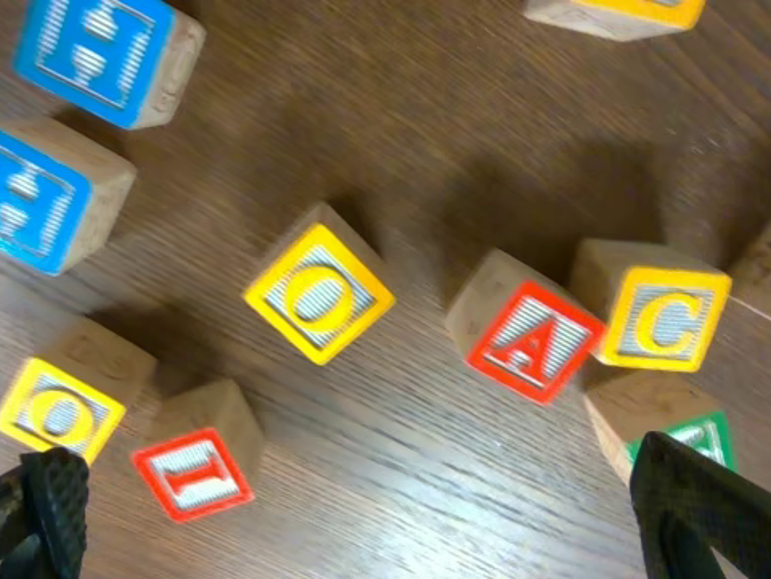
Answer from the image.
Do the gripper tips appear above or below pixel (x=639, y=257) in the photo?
below
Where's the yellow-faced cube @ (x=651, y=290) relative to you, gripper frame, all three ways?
3.3 in to the right, 0.4 in up and 2.2 in forward
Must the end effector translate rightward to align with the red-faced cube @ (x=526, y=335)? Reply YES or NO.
YES
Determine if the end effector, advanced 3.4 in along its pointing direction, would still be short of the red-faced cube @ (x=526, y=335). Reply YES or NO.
NO
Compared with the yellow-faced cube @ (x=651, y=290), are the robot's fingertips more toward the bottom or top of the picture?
bottom
